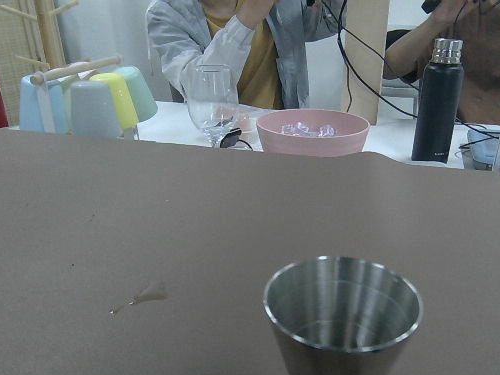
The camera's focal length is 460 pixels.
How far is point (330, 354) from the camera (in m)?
0.126
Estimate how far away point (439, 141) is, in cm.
88.1
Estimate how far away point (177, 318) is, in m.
0.312
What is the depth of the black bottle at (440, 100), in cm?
85.9
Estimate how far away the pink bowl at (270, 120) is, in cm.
75.5
